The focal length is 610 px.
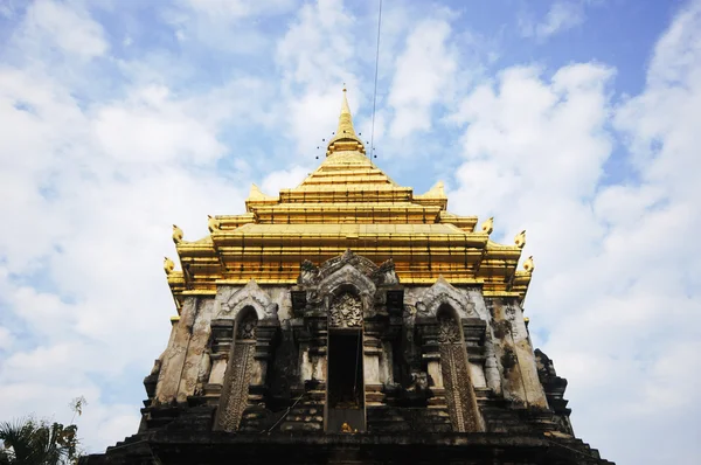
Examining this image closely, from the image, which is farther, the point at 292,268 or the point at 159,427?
the point at 292,268

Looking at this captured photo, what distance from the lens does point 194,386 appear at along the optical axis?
1076cm

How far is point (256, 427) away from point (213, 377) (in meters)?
1.61

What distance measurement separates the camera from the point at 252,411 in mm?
9648

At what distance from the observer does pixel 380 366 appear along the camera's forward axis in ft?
33.1

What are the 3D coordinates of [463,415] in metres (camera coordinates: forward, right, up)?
(10.00, 1.86, -3.01)

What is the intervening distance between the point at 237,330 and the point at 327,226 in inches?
134

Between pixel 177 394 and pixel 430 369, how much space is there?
4466 millimetres

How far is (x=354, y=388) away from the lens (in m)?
13.3

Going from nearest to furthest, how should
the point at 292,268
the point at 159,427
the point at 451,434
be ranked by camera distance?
1. the point at 451,434
2. the point at 159,427
3. the point at 292,268

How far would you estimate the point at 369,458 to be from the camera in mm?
8172

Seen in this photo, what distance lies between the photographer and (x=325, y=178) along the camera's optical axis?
16484 mm

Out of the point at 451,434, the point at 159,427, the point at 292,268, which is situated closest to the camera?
the point at 451,434

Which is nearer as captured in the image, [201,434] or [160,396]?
[201,434]

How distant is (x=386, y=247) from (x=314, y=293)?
7.47 feet

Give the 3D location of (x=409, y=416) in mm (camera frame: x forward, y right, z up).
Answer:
(9633, 936, -2918)

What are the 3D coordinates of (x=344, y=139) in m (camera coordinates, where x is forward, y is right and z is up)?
(21.31, -0.23, 3.26)

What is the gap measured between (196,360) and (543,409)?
6.25 meters

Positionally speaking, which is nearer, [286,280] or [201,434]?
[201,434]

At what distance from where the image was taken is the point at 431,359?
10.4 metres

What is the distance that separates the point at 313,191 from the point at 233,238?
3.43 meters

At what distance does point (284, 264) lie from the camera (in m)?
12.3

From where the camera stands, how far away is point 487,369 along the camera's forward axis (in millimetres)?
10688
